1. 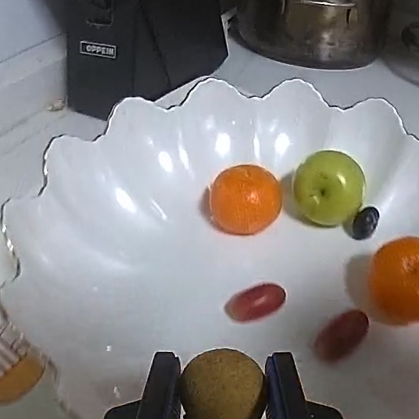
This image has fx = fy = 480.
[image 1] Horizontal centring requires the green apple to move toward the left.
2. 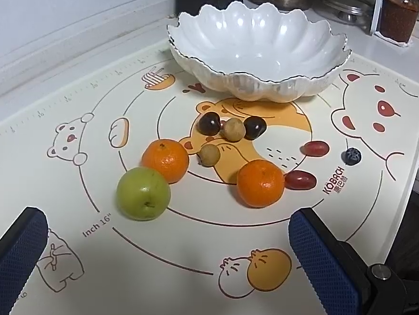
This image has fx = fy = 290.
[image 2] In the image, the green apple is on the left.
